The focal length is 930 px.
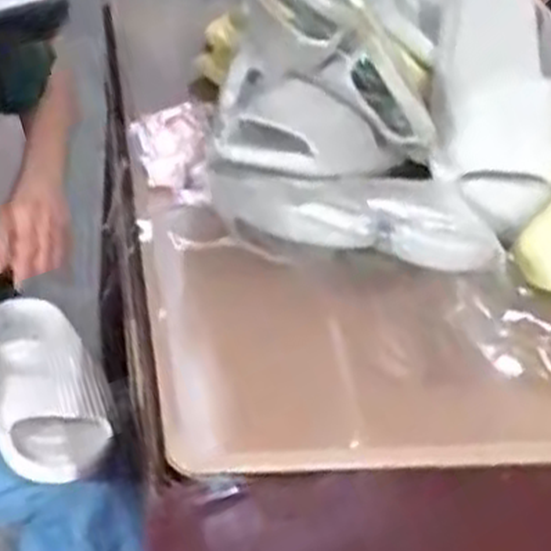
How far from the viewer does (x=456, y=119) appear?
0.916m

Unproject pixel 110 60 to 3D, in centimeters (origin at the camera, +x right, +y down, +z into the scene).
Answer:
(-26.2, -34.1, 144.7)

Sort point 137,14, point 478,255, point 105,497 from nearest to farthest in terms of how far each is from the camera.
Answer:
1. point 478,255
2. point 105,497
3. point 137,14

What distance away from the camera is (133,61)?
1452 millimetres

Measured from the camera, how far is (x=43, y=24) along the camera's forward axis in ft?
2.498

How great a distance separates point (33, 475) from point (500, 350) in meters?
0.405

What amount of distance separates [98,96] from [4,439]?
0.837m

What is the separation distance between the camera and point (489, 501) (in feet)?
2.078

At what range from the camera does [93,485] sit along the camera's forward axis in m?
0.814

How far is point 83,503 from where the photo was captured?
833 millimetres

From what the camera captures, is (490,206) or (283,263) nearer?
(283,263)

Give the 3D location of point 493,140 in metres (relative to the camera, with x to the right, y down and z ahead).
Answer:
(0.209, -0.130, 0.899)

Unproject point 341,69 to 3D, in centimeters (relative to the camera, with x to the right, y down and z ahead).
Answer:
(6.2, -19.4, 87.1)

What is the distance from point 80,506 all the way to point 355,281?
326mm

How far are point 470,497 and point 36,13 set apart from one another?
0.499 m

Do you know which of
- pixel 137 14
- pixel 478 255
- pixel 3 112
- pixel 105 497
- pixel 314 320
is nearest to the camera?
pixel 478 255

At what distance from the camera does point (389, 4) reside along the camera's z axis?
3.245 feet

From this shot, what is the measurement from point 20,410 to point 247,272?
23.4 cm

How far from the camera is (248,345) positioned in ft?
2.419

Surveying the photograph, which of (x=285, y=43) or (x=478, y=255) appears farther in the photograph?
(x=285, y=43)

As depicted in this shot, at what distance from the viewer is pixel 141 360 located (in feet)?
2.433

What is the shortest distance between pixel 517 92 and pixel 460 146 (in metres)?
0.076
